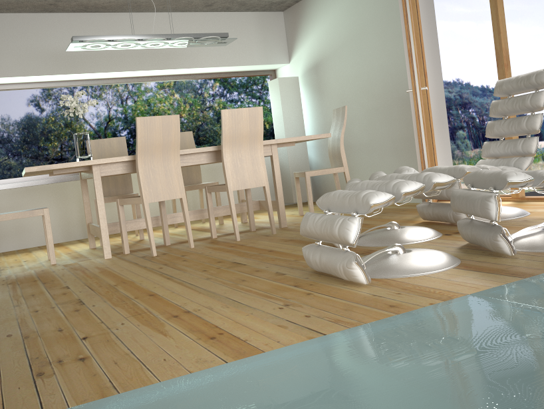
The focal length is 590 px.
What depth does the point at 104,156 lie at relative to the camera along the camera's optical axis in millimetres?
5842

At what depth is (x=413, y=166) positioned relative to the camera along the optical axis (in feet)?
18.7

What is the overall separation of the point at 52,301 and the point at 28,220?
3.37m

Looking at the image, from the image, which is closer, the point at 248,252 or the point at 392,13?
the point at 248,252

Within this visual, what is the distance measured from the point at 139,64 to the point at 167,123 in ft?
8.47

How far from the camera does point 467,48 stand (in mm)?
19429

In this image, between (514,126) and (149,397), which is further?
(514,126)

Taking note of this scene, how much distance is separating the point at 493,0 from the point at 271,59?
3.19 metres

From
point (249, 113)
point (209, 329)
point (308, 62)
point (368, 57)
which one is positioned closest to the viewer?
point (209, 329)

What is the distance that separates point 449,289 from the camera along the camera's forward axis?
7.61 ft

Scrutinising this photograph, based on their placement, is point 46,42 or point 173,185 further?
point 46,42

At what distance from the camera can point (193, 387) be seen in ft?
5.29

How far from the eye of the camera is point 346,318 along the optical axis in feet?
6.86

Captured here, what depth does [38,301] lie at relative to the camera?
311 centimetres

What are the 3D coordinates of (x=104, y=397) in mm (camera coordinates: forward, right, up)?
(1618, -457, -525)

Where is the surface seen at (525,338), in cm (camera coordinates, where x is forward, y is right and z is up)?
(168, 71, -37)

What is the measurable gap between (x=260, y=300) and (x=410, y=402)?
4.01ft

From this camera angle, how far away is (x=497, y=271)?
2.52m

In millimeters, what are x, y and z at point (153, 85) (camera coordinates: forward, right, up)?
(7136, -1454, 1454)

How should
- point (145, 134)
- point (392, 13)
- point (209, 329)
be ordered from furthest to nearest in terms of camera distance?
point (392, 13) > point (145, 134) > point (209, 329)

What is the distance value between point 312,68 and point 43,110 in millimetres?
3155

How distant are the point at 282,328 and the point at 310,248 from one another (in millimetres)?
898

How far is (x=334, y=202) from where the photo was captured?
2834 millimetres
